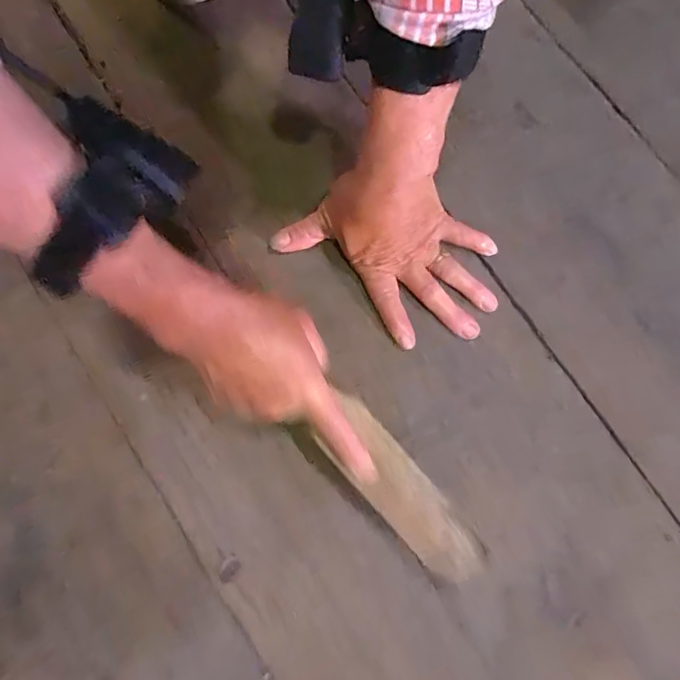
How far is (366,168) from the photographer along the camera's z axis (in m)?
0.289

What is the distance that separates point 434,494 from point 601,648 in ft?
0.528

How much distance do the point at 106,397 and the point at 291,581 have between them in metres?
0.191

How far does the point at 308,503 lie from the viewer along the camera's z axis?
34.4cm

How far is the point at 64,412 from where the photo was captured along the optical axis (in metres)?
0.351

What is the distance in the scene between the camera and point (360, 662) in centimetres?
33.3

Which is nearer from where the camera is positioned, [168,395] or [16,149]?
[16,149]

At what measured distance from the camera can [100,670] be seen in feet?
1.060

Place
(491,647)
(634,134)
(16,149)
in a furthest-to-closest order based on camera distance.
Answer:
(634,134) → (491,647) → (16,149)

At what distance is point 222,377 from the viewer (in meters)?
0.278

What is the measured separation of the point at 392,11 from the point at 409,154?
0.248 feet

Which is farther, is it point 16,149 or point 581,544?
point 581,544

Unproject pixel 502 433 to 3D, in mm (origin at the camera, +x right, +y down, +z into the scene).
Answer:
(120, 69, 354)

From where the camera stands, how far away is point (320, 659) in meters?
0.332

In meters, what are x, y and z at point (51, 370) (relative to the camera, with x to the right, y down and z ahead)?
(-0.217, 0.023, 0.354)

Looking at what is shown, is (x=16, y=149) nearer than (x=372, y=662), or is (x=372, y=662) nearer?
(x=16, y=149)

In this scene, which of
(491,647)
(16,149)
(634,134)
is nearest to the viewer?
(16,149)

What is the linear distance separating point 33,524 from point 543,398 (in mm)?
383

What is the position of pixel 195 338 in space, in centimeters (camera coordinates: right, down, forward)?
(-8.0, -0.1, 26.2)

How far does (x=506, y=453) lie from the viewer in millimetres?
352

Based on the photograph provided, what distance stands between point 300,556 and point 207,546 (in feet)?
0.215

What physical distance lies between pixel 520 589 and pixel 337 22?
1.234 feet

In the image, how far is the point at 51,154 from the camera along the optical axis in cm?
22.5
